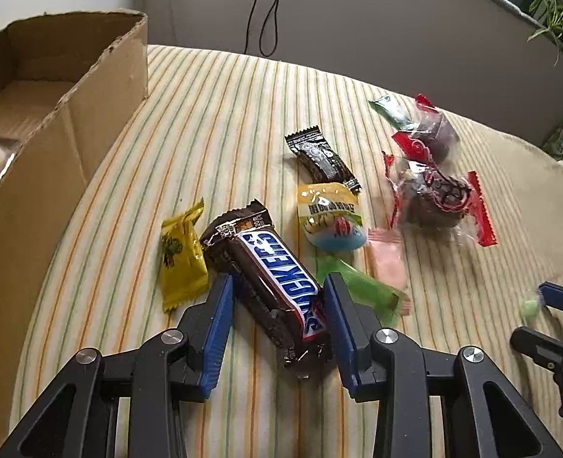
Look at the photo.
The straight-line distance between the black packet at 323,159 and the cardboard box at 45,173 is 15.0 centimetres.
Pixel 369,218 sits 17.0 centimetres from the camera.
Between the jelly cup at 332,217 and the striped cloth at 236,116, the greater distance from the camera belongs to the striped cloth.
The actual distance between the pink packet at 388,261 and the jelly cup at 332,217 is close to 4.2 centimetres.
